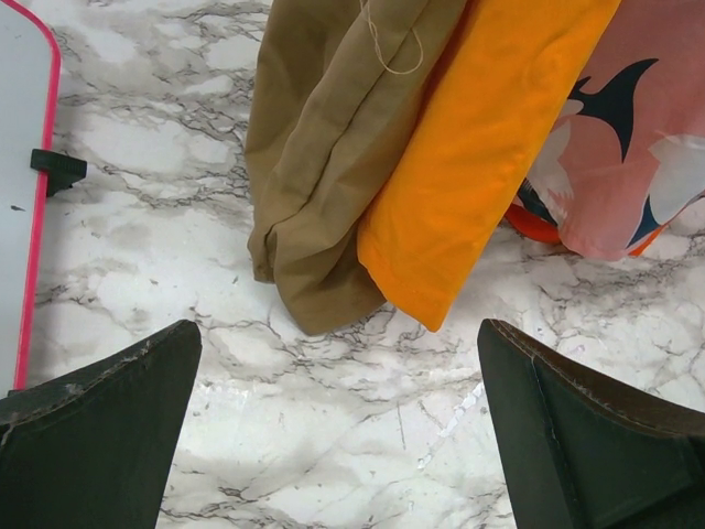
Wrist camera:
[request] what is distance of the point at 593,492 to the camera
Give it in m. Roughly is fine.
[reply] Approximately 0.08 meters.
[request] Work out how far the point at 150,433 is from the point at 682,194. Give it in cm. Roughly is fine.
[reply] That's roughly 26 centimeters.
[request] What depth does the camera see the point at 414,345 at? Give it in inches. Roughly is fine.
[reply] The point at 414,345 sits about 14 inches away.
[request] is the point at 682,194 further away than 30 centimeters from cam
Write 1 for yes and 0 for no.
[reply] 0
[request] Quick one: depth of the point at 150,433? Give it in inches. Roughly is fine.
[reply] 4 inches, roughly.
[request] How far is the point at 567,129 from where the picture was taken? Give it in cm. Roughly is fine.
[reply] 29 centimeters or so.
